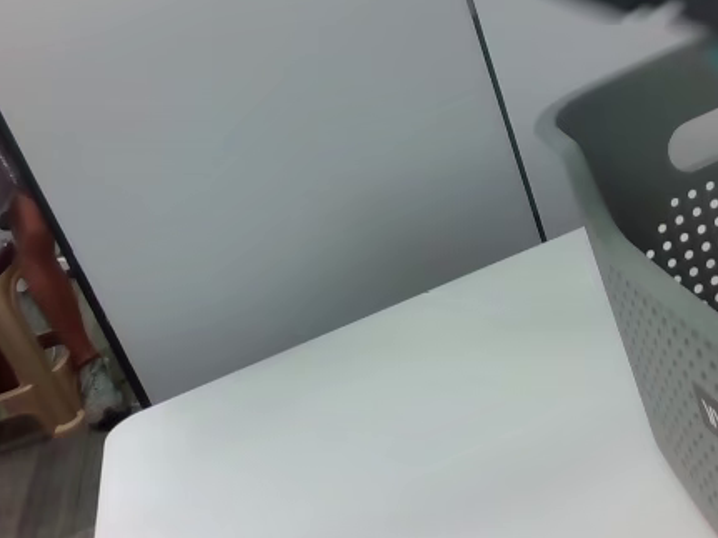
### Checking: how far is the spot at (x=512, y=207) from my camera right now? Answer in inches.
The spot at (x=512, y=207) sits about 35.2 in away.

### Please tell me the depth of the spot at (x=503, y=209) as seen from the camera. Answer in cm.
Somewhere near 89.3 cm.

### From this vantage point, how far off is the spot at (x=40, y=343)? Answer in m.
Somewhere near 2.721 m.

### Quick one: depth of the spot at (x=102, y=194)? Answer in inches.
It's about 32.6 in away.

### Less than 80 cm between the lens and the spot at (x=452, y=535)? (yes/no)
yes

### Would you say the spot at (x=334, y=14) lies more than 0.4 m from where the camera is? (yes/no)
yes

